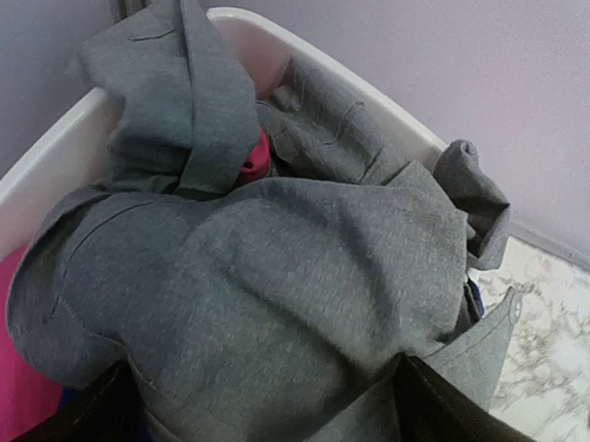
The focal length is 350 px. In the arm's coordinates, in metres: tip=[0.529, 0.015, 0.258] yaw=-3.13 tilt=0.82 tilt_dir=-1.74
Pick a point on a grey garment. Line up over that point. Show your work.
Grey garment: at (268, 286)
Where the gripper would land: (267, 382)
Offset right in the image ≈ -0.002 m
Offset up in the image ≈ 0.027 m
Image right, in the arm's axes = (cos(yaw), sin(yaw)) = (cos(-3.13), sin(-3.13)) = (-1.000, -0.012)
Image up, in the arm's axes = (-sin(yaw), cos(yaw)) = (0.012, -1.000)
Move = offset right × image right + offset up × image up = -0.002 × (-1.000, -0.012) + 0.027 × (0.012, -1.000) = (0.002, -0.027) m
Goal = tip + move = (0.529, 0.015) + (0.002, -0.027) = (0.531, -0.012) m
Distance to move = √(0.002² + (-0.027)²) = 0.027 m
Lined up to begin with (within 0.02 m)? 0.027 ≥ 0.02, so no
